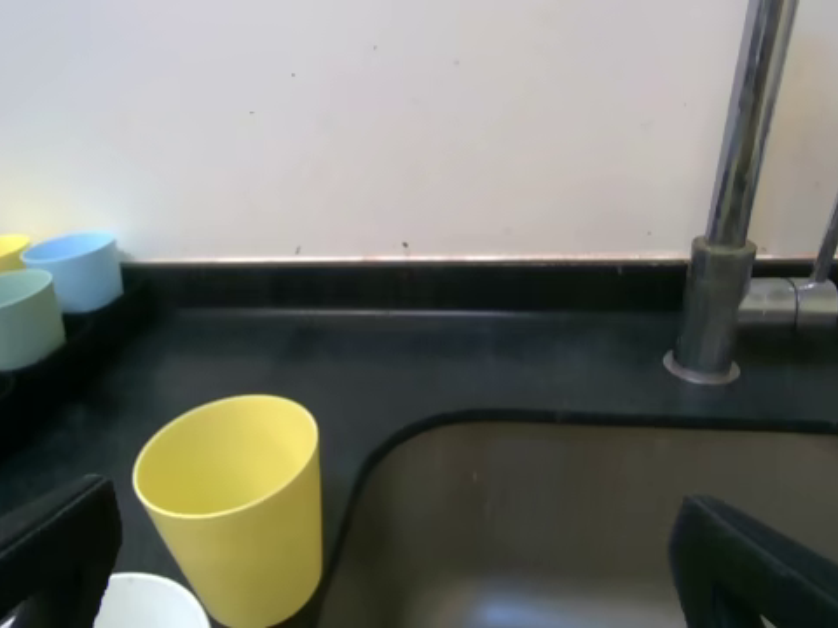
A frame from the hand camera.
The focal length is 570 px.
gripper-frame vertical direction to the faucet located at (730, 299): Down
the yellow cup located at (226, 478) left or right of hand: Left
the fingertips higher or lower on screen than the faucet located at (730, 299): Lower
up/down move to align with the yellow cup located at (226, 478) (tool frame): Down 11.9 centimetres
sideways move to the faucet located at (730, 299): Right 20.2 centimetres
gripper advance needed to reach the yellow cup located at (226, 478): 12.6 centimetres
